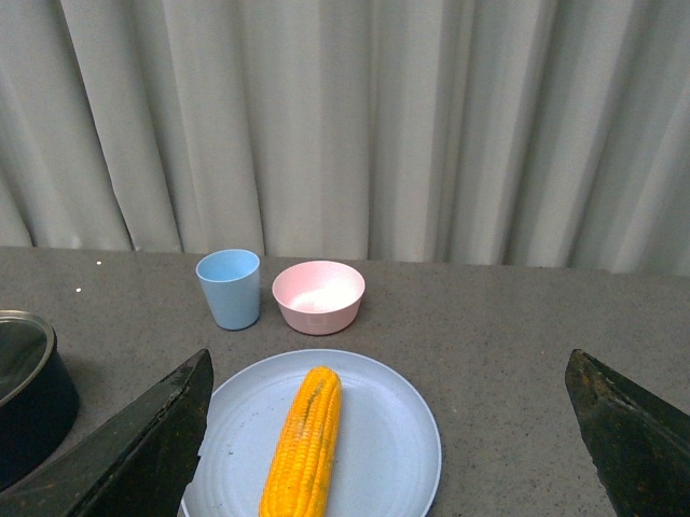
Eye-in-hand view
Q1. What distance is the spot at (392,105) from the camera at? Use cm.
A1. 60.4 cm.

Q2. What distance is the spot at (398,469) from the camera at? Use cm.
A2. 37.6 cm.

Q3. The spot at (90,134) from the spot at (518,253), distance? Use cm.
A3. 70.3 cm.

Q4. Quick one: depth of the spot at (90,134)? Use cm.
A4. 63.9 cm.

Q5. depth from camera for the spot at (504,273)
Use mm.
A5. 680 mm.

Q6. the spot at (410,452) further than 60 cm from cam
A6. Nope.

